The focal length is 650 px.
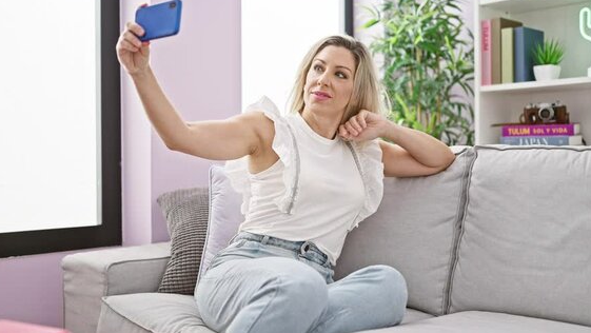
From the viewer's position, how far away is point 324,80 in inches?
70.2

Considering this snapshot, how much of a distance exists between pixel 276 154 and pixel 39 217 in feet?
3.82

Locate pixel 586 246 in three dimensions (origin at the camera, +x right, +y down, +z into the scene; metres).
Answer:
(0.68, 0.19, 1.53)

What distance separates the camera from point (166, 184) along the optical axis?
8.36 ft

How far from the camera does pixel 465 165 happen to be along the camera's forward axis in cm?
182

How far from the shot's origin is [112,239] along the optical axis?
2.58 metres

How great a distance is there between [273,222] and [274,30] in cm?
197

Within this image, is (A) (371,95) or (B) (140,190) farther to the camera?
(B) (140,190)

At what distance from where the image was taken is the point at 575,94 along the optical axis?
2910mm

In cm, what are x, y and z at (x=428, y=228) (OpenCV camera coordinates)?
(36, 17, 178)

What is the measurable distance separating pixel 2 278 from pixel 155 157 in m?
0.68

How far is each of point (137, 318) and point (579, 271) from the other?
1.07m

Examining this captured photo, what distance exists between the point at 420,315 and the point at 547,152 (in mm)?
537

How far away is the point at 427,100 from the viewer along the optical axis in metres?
3.22

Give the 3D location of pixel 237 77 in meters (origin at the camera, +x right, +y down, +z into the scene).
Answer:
(-0.25, -0.39, 2.83)

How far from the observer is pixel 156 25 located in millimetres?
1190

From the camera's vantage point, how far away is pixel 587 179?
1569mm

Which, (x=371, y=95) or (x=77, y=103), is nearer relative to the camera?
(x=371, y=95)

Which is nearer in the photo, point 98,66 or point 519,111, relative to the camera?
point 98,66

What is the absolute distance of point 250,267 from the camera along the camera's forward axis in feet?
4.83

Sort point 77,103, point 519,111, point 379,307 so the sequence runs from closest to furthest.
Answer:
point 379,307
point 77,103
point 519,111

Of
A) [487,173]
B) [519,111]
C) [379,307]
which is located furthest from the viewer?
[519,111]

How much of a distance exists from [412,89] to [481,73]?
0.44 meters
